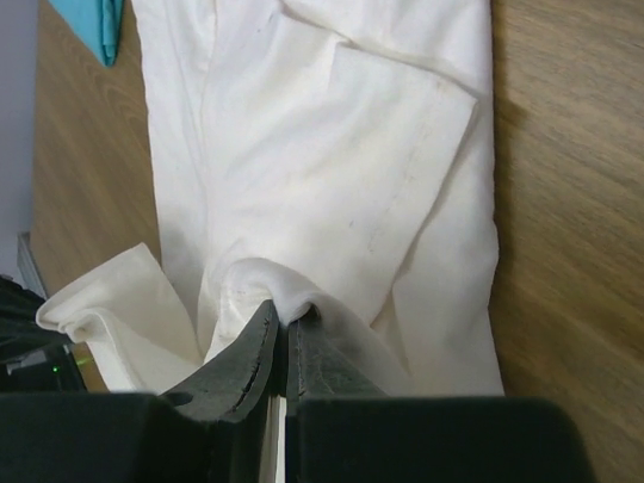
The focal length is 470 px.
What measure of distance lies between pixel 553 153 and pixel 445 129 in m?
0.036

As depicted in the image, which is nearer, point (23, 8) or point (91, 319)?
point (91, 319)

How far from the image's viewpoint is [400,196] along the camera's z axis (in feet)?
0.603

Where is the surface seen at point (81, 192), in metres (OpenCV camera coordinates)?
(-0.277, -0.056, 0.532)

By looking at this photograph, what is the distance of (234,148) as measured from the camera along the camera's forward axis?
0.272 m

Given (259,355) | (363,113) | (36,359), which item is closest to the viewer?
(259,355)

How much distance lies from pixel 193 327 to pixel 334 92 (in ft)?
0.624

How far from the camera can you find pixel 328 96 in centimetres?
21.1

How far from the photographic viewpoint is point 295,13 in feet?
0.731

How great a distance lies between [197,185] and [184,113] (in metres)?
0.050

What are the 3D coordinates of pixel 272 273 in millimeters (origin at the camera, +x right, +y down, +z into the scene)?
(-16, 10, 147)

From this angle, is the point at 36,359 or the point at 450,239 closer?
the point at 450,239

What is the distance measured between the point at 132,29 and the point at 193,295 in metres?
0.230

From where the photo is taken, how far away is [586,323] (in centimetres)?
15.7

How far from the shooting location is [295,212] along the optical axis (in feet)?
0.771

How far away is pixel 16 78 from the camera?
0.649m

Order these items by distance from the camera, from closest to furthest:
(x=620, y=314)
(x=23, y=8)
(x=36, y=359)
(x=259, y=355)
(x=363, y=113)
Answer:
(x=259, y=355), (x=620, y=314), (x=363, y=113), (x=23, y=8), (x=36, y=359)

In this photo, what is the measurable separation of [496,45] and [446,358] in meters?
0.115

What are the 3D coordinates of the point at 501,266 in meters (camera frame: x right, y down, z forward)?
(0.066, 0.009, 0.177)

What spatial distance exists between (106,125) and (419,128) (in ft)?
1.239

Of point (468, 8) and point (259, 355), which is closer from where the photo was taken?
point (259, 355)

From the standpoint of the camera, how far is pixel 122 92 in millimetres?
412

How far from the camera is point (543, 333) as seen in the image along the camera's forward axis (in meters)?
0.168
